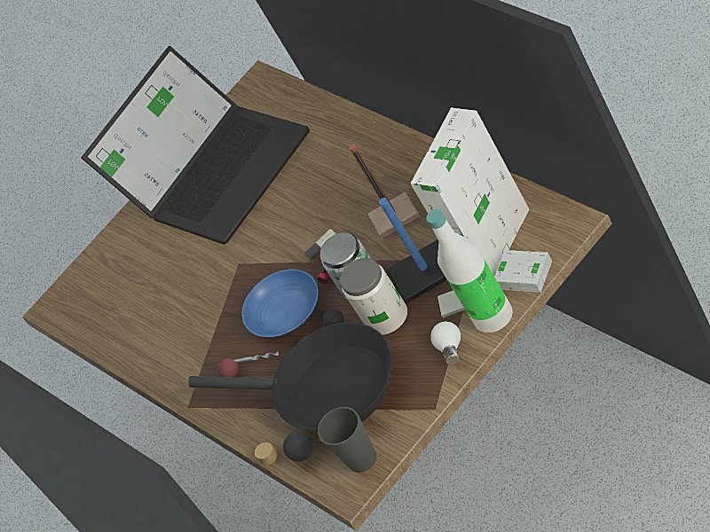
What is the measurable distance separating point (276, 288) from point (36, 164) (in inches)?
72.09

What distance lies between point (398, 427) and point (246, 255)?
599 mm

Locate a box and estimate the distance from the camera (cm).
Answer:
(471, 185), 399.4 cm

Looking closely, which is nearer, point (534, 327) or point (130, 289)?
point (130, 289)

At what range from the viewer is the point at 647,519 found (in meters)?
4.513

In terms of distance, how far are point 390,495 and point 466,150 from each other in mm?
1108

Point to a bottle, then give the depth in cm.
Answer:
(469,277), 391.4 cm

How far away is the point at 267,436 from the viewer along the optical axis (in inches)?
161.07

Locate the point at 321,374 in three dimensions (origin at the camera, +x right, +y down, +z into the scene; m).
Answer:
(-0.062, 0.203, 4.125)

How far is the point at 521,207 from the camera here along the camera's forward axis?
13.621 feet

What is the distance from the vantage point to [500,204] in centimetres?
408.8

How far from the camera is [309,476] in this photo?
3.995m

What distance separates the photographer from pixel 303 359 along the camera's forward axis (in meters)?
4.145

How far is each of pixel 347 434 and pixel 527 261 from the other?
1.528 feet

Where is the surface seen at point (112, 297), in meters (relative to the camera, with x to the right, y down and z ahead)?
(-0.492, 0.064, 4.479)

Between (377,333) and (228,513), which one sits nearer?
(377,333)

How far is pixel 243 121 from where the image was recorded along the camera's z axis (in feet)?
15.181

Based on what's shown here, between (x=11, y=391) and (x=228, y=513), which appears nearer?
(x=11, y=391)

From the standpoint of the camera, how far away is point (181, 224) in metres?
4.511
